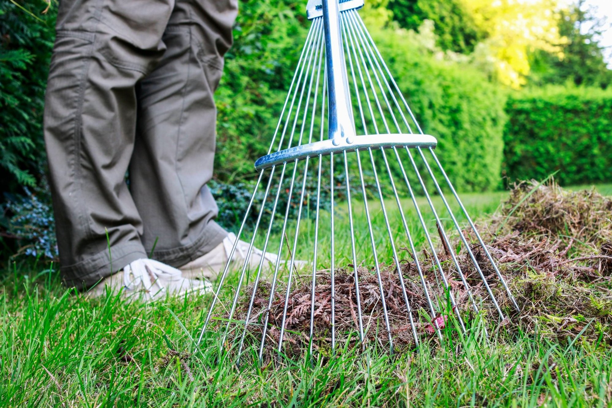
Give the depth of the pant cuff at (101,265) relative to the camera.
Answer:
around 1.189 m
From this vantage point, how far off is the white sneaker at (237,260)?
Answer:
around 1.329 m
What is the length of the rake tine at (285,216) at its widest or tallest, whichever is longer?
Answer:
around 0.468 m
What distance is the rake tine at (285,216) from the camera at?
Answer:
around 0.922 m
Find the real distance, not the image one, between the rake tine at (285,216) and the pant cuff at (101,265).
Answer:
around 0.430 m
